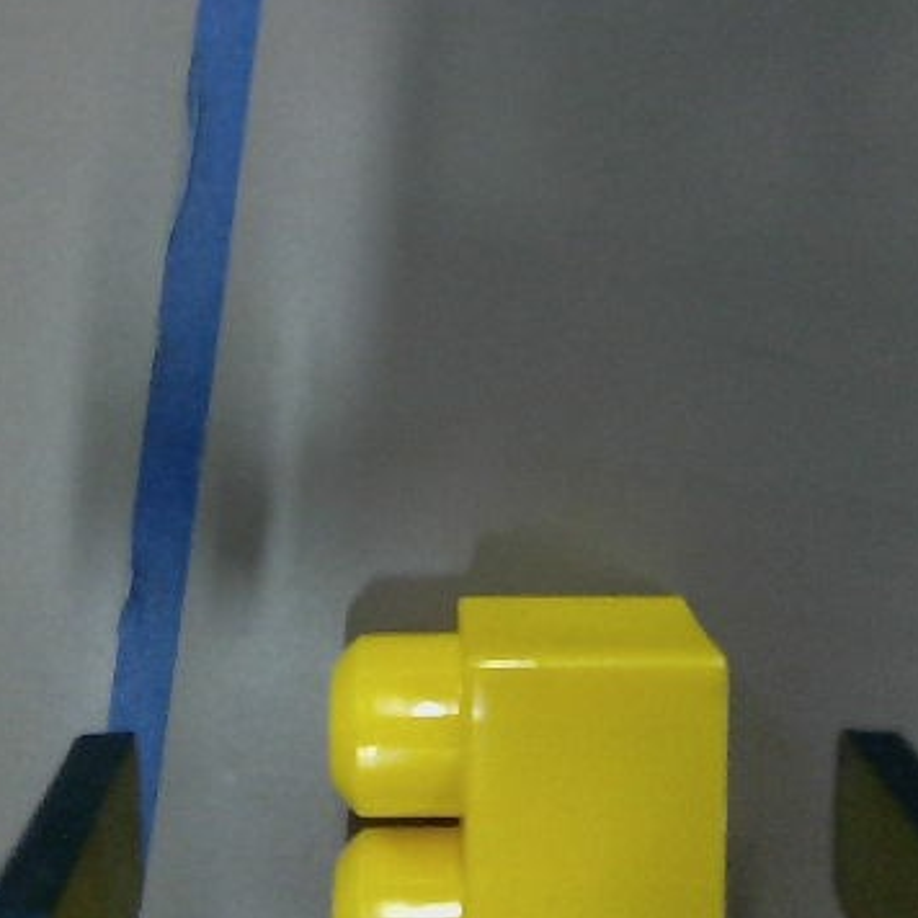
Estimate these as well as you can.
The separation between the fingertips and the yellow block measures 1.4 cm.
